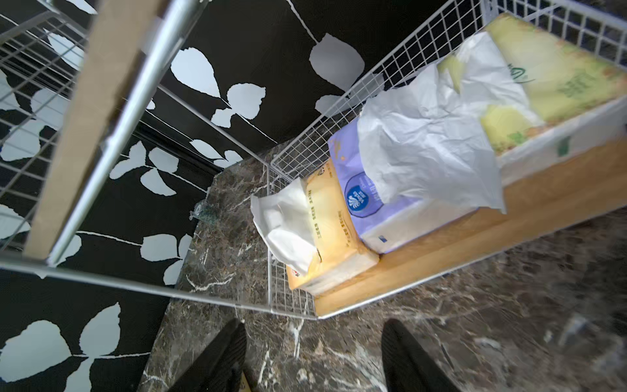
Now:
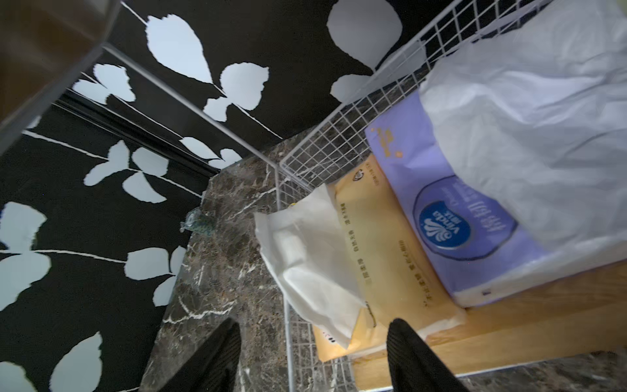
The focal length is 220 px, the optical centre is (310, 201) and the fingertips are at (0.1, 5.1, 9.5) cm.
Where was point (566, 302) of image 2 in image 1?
[430, 247]
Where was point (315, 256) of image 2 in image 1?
[288, 222]
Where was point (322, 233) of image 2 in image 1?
[295, 210]
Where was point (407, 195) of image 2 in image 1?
[343, 183]
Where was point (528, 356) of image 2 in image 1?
[411, 279]
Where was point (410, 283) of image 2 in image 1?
[340, 234]
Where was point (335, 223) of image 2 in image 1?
[304, 203]
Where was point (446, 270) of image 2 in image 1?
[357, 224]
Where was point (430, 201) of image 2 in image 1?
[353, 186]
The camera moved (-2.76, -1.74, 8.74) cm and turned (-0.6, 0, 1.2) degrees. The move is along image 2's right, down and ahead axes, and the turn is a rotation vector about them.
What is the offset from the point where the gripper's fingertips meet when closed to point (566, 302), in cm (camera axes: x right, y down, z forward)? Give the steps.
Match in image 1: (430, 247)
Lens distortion: small
Without the rotation = (430, 247) rotated by (0.6, 0, -1.2) degrees = (431, 242)
Disparity in x = 431 - 566 = -135 px
Pixels from centre = 431 - 310 = 121 px
Depth = (focal length * move right - pixels from centre * move ahead) / disparity = (220 * (-2.76) - 121 * 8.74) / (-135) = (-607.2 - 1057.54) / (-135) = -1664.74 / (-135) = 12.3 cm
Right of the camera ≈ 14.5 cm
Down from the camera ≈ 5.3 cm
Offset = (right, down, depth) - fingertips = (14.5, 5.3, 12.3) - (0.1, 5.1, 9.5) = (14.4, 0.2, 2.8) cm
Would the fingertips close on that exact spot? no
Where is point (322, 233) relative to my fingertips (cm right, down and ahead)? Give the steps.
Match in image 1: (295, 210)
Lens distortion: small
Without the rotation = (295, 210) rotated by (0.6, 0, -1.2) degrees = (295, 208)
Disparity in x = 295 - 322 = -27 px
Pixels from centre = 295 - 310 = -15 px
Depth = (focal length * move right - pixels from centre * move ahead) / disparity = (220 * (-2.76) - (-15) * 8.74) / (-27) = (-607.2 - (-131.1)) / (-27) = -476.1 / (-27) = 17.6 cm
Right of the camera ≈ 1.0 cm
Down from the camera ≈ 2.4 cm
Offset = (right, down, depth) - fingertips = (1.0, 2.4, 17.6) - (0.1, 5.1, 9.5) = (0.9, -2.7, 8.1) cm
Would the fingertips close on that exact spot? no
